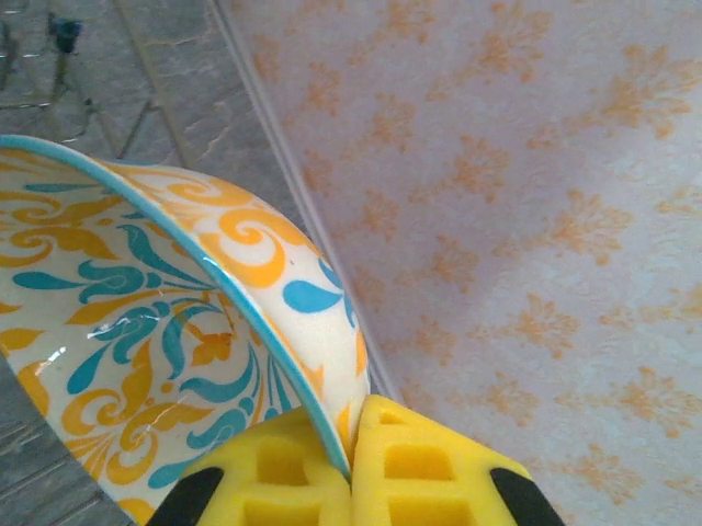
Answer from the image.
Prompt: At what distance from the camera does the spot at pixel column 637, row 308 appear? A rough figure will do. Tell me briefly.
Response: Close to 0.30 meters.

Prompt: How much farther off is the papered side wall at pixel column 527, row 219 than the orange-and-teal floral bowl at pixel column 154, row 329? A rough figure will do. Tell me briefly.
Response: Depth difference is 0.19 meters.

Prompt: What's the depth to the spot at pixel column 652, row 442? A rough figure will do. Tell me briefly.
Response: 0.33 meters.

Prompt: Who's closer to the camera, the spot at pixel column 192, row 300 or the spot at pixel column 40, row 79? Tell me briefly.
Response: The spot at pixel column 192, row 300 is closer.

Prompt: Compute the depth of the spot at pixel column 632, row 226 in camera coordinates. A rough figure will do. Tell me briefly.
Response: 0.29 meters, roughly.

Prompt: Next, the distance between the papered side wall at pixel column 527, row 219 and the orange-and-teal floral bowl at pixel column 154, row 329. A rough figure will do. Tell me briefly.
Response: The distance is about 0.29 meters.

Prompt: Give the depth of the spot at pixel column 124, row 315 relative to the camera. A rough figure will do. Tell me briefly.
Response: Roughly 0.14 meters from the viewpoint.

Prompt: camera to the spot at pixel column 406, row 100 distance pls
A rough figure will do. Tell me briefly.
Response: It's about 0.37 meters away.

